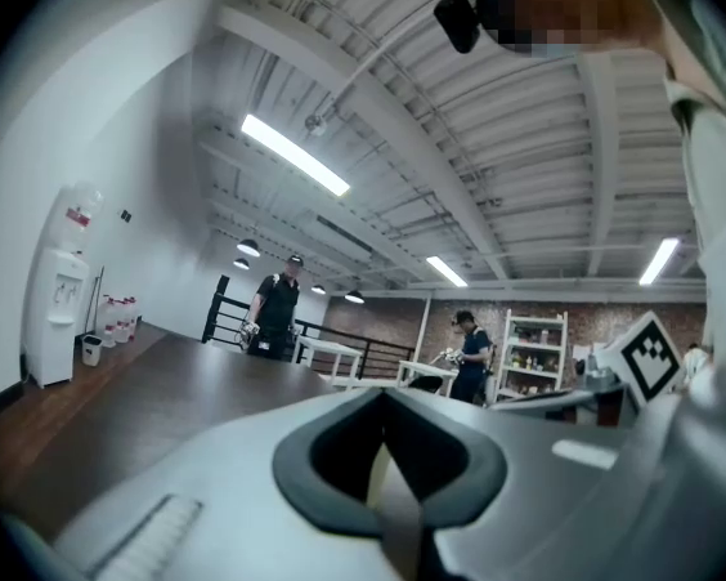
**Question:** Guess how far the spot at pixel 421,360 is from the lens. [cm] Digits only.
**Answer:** 424.0

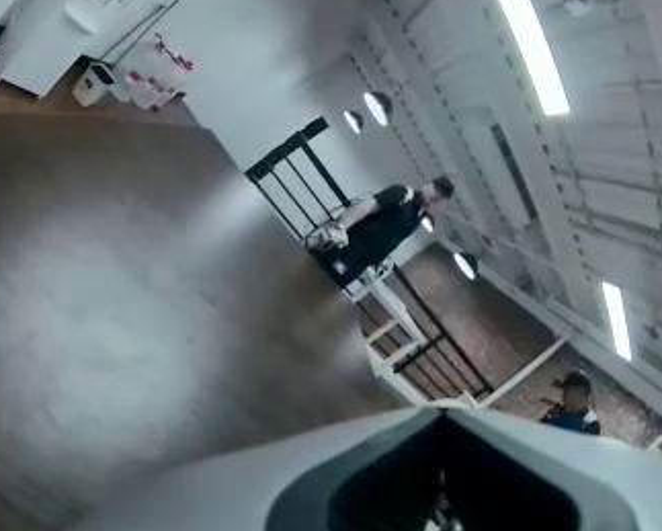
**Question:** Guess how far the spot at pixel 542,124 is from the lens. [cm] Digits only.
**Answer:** 224.0

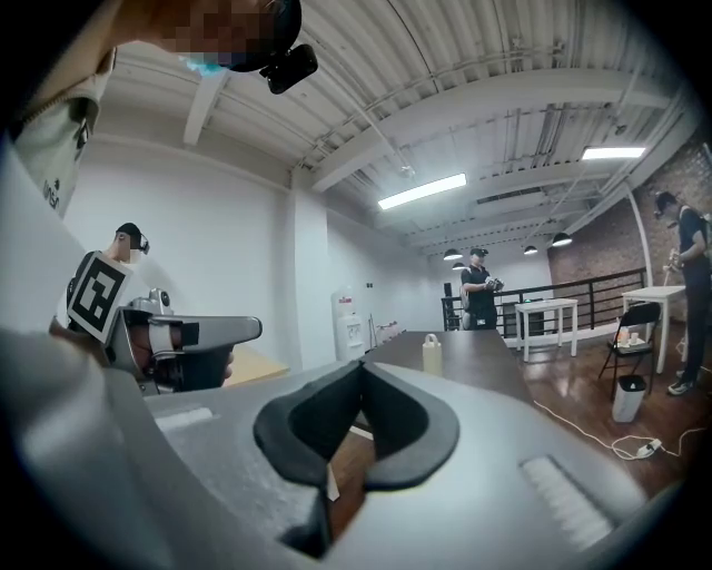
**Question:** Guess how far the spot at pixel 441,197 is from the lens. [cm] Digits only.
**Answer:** 271.6

